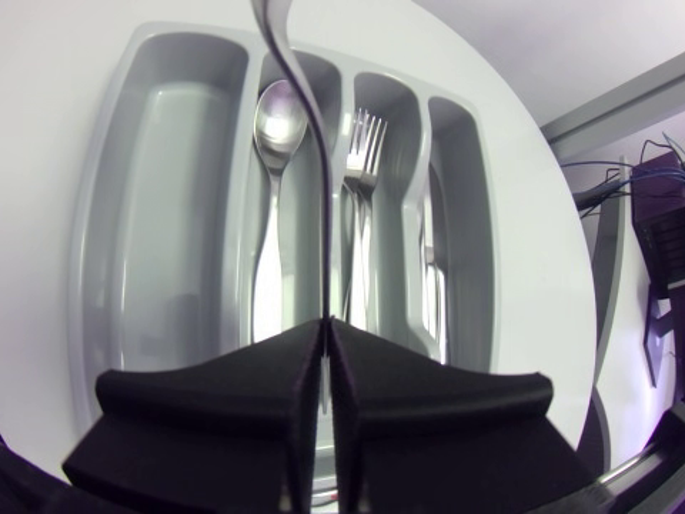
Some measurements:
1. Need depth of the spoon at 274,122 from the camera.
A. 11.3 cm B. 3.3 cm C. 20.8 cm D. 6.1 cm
C.
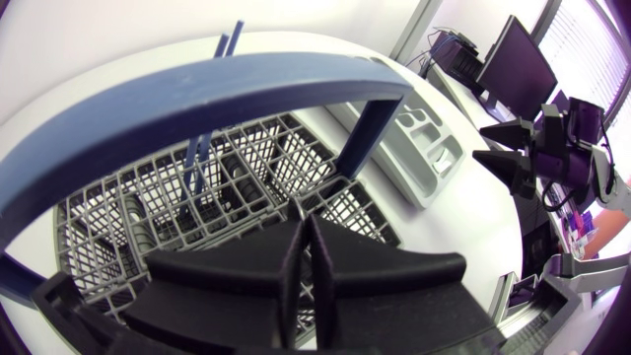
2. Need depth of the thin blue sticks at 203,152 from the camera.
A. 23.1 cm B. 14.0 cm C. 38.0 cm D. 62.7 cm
B.
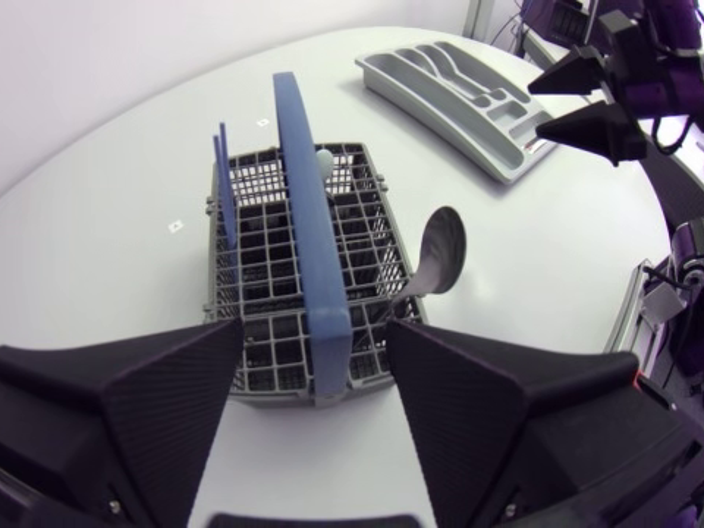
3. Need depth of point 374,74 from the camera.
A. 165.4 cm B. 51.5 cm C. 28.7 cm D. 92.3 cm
B.
